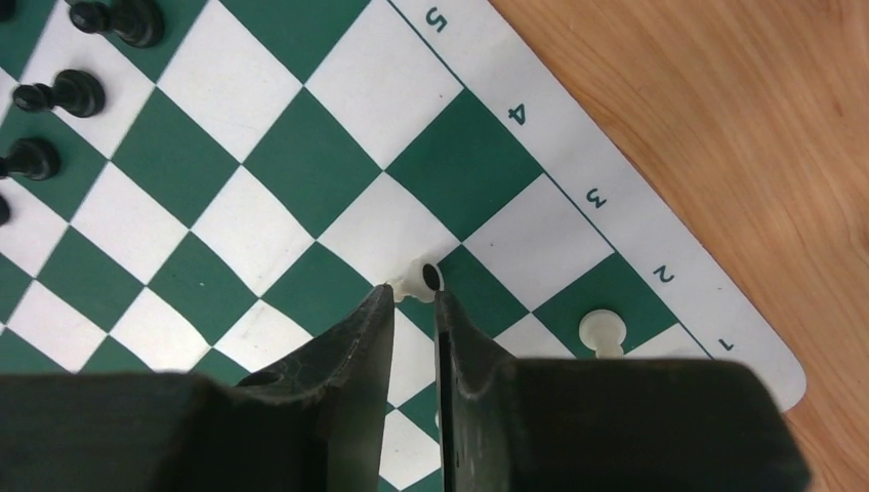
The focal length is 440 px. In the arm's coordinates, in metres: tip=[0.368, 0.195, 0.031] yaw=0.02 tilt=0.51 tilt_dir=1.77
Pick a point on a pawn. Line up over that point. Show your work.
Pawn: pixel (31, 161)
Going straight down, the gripper lands at: (416, 283)
Gap right in the image: about -0.139 m
Gap up in the image: about 0.044 m
Image right, in the arm's axes = (cos(yaw), sin(yaw)) = (cos(0.02), sin(0.02)) = (1.000, 0.020)
Image up, in the arm's axes = (-sin(yaw), cos(yaw)) = (-0.020, 1.000)
Move = gap right * image right + gap up * image up = -0.139 * (1.000, 0.020) + 0.044 * (-0.020, 1.000) = (-0.140, 0.041) m
Target = tip + move = (0.368, 0.195) + (-0.140, 0.041) = (0.228, 0.236) m
Length of the move = sqrt((-0.140)^2 + 0.041^2) = 0.146 m
Lined up to begin with (within 0.02 m)? 0.146 >= 0.02, so no
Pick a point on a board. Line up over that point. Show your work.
Board: pixel (330, 140)
Going straight down, the gripper lands at: (416, 283)
Gap right in the image: about -0.028 m
Gap up in the image: about 0.050 m
Image right, in the arm's axes = (cos(yaw), sin(yaw)) = (cos(0.02), sin(0.02)) = (1.000, 0.020)
Image up, in the arm's axes = (-sin(yaw), cos(yaw)) = (-0.020, 1.000)
Move = gap right * image right + gap up * image up = -0.028 * (1.000, 0.020) + 0.050 * (-0.020, 1.000) = (-0.029, 0.049) m
Target = tip + move = (0.368, 0.195) + (-0.029, 0.049) = (0.339, 0.244) m
Length of the move = sqrt((-0.029)^2 + 0.049^2) = 0.057 m
Lined up to begin with (within 0.02 m)? 0.057 >= 0.02, so no
